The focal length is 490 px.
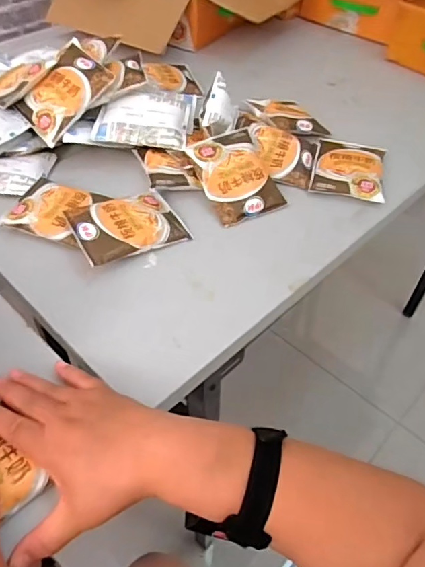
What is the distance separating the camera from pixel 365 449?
1.342m

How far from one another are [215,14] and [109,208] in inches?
25.15

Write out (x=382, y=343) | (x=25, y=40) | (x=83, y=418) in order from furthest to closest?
(x=382, y=343)
(x=25, y=40)
(x=83, y=418)

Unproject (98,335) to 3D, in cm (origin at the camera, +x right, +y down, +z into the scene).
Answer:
(-11.8, 5.3, 50.6)

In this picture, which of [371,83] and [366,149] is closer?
[366,149]

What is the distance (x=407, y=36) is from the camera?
37.09 inches

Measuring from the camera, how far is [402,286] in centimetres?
159.5

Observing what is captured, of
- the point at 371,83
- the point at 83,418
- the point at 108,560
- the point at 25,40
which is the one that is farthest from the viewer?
the point at 25,40

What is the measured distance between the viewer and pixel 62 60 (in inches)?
27.34

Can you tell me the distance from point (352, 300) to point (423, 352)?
1.134ft

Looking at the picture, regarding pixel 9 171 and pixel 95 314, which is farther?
pixel 9 171

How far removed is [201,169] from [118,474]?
405 millimetres

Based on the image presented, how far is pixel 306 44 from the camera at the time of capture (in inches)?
41.20

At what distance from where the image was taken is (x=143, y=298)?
0.541 metres

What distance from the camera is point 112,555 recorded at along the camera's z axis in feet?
3.481

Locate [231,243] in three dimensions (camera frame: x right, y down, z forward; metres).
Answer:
(0.024, -0.050, 0.609)

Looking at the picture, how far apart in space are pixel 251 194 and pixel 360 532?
42.6 centimetres

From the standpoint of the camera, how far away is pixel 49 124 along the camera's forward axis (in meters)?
0.662

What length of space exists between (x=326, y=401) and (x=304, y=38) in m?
0.940

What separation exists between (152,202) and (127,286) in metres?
0.131

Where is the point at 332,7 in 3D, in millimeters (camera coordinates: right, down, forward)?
(274, -632, 1112)

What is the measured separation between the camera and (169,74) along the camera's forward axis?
0.855 m
